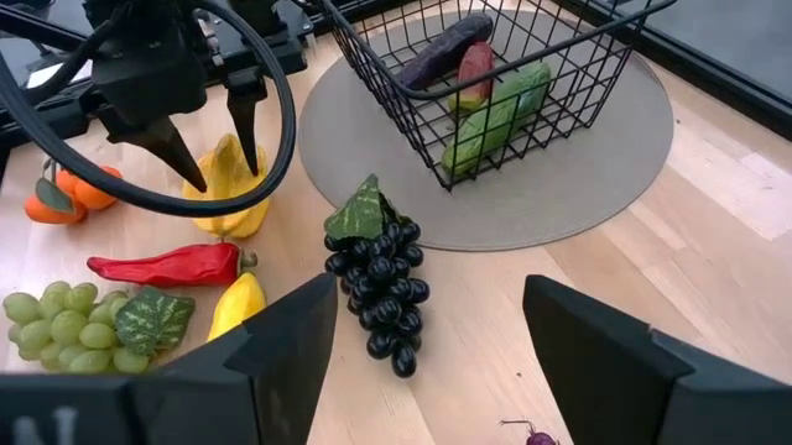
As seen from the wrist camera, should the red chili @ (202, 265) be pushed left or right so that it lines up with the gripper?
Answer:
right
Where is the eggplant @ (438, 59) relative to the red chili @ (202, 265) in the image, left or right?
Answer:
right
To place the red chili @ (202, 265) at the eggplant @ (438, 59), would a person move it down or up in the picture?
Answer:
up
